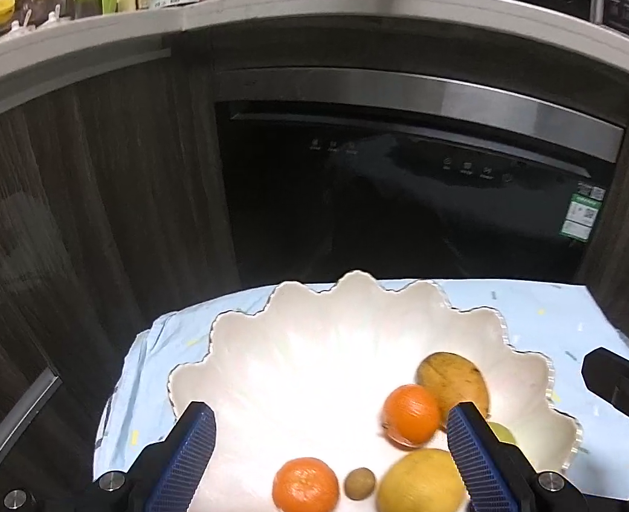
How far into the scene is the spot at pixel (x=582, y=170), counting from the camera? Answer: 382 millimeters
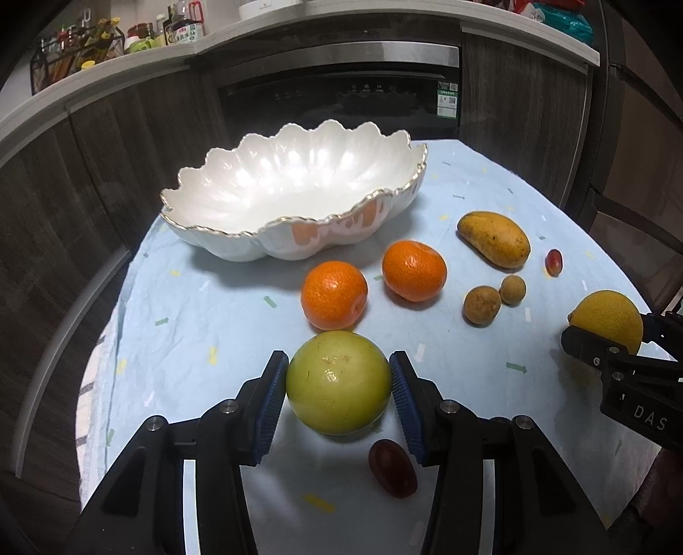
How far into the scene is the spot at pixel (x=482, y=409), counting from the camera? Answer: 124 millimeters
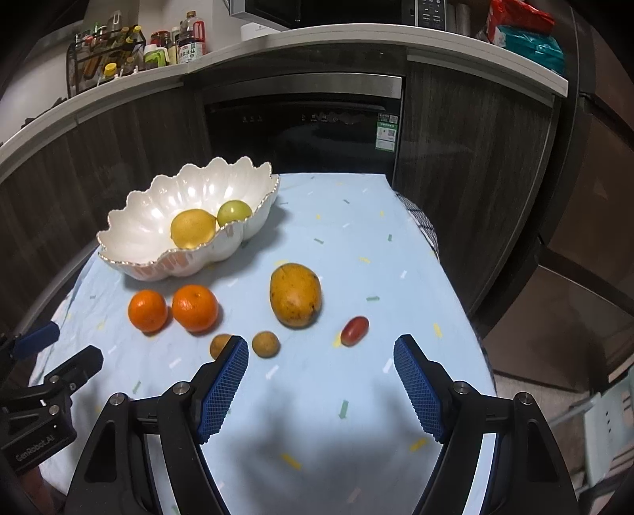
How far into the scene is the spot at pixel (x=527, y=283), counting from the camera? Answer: 373 millimeters
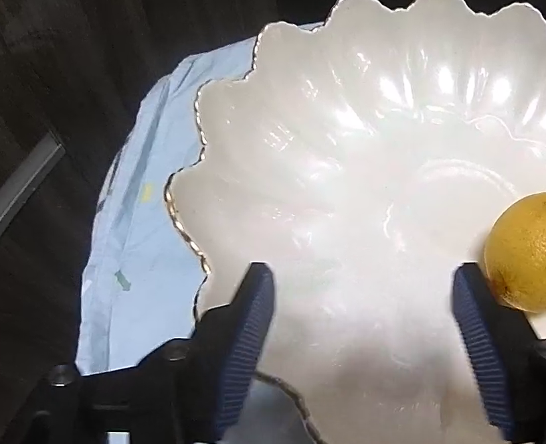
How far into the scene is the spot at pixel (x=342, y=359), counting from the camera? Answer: 169 millimeters
